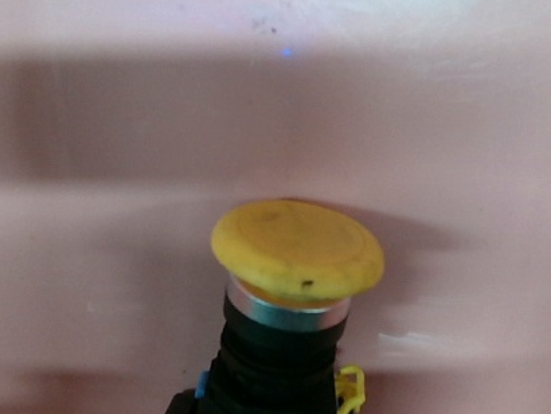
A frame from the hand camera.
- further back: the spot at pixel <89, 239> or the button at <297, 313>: spot at pixel <89, 239>
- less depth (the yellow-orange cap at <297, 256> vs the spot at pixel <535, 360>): yellow-orange cap at <297, 256>
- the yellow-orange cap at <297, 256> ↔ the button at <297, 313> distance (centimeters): 1.4
